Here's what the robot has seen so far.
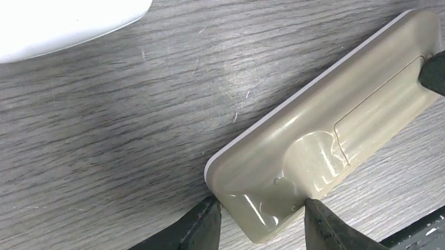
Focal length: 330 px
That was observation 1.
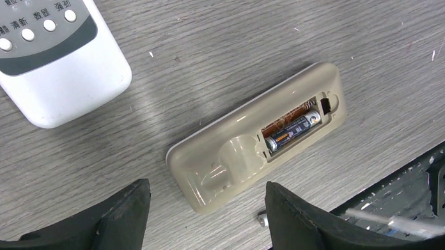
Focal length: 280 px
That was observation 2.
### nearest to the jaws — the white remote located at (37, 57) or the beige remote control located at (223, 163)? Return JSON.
{"answer": "beige remote control"}

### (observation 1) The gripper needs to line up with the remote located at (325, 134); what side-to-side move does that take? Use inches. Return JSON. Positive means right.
{"right_in": 1.1}

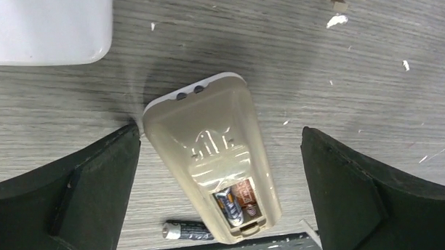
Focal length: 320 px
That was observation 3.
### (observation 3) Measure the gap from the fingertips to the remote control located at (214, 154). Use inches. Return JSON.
{"answer_in": 0.5}

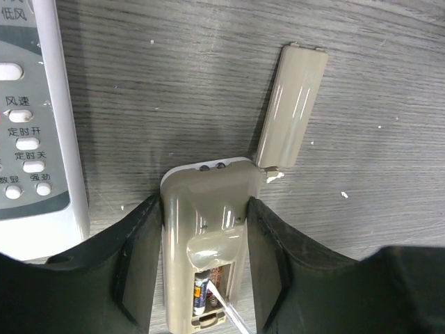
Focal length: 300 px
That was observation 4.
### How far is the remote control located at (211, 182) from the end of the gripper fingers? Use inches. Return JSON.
{"answer_in": 0.9}

